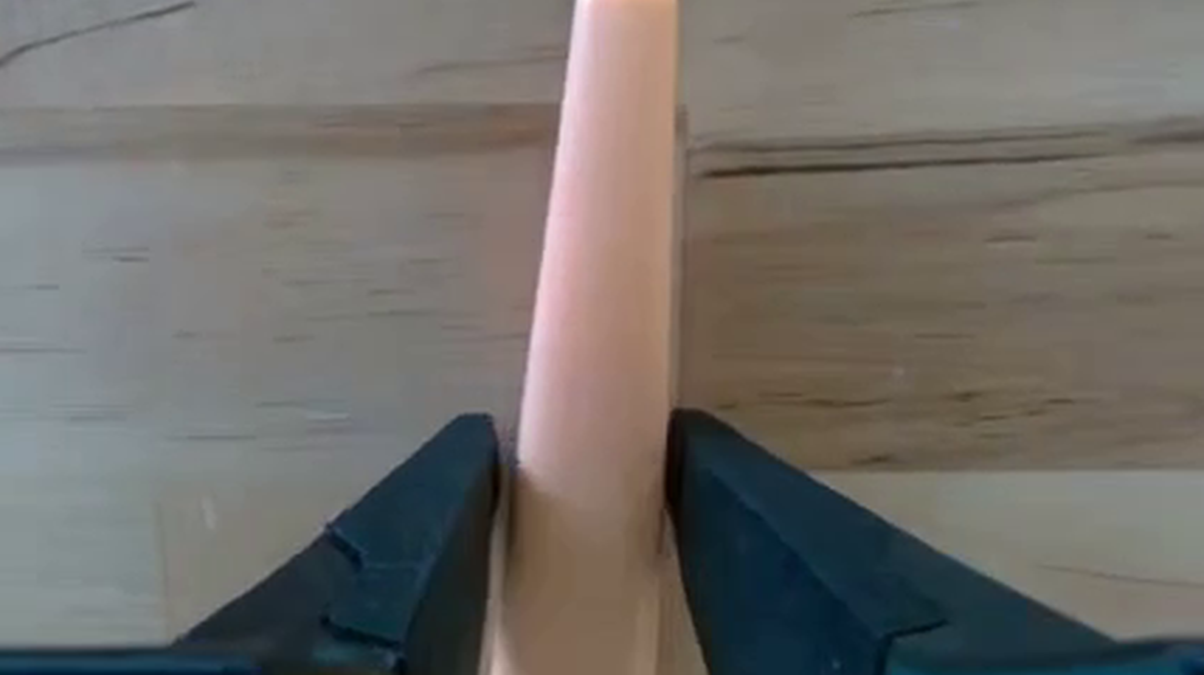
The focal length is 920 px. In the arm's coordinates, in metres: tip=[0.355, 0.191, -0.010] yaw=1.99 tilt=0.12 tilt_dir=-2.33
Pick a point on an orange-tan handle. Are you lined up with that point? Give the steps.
Orange-tan handle: at (606, 212)
Going straight down, the gripper lands at: (594, 453)
Offset right in the picture ≈ 0.000 m
Offset up in the picture ≈ 0.030 m
Picture right, in the arm's axes = (cos(yaw), sin(yaw)) = (cos(1.99), sin(1.99)) = (-0.407, 0.913)
Picture up, in the arm's axes = (-sin(yaw), cos(yaw)) = (-0.913, -0.407)
Move = offset right * picture right + offset up * picture up = 0.000 * (-0.407, 0.913) + 0.030 * (-0.913, -0.407) = (-0.027, -0.012) m
New position = tip + move = (0.355, 0.191) + (-0.027, -0.012) = (0.328, 0.179) m
Distance to move = sqrt((-0.027)^2 + (-0.012)^2) = 0.030 m
Lined up (within 0.02 m)? 0.030 >= 0.02, so no
